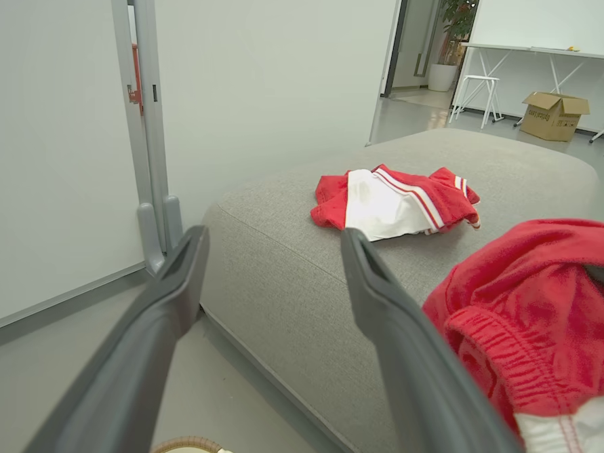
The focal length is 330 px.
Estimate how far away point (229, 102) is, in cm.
85.9
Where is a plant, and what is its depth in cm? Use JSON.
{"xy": [459, 3], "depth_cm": 407.7}
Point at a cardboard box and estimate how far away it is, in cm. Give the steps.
Location: (555, 110)
Endpoints: (553, 139), (557, 94)
Apparent size = √((557 − 553)² + (139 − 94)²) = 45 px
Real size ≈ 34.8 cm
Depth = focal length × real size / apparent size = 330 × 34.8 / 45 = 255.2 cm
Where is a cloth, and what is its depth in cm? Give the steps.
Location: (384, 201)
Endpoints: (312, 210), (473, 191)
Apparent size = √((473 − 312)² + (210 − 191)²) = 162 px
Real size ≈ 22.2 cm
Depth = focal length × real size / apparent size = 330 × 22.2 / 162 = 45.2 cm
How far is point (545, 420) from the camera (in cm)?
12.2
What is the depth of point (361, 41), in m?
1.14
